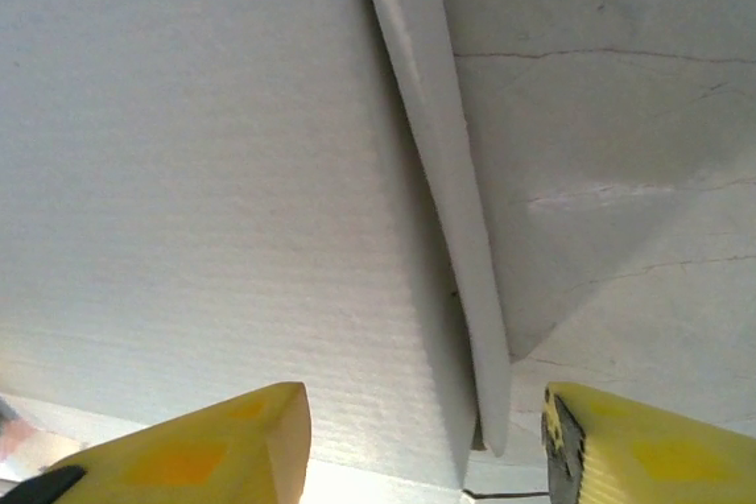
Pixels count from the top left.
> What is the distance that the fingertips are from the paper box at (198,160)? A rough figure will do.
Roughly 7 cm.
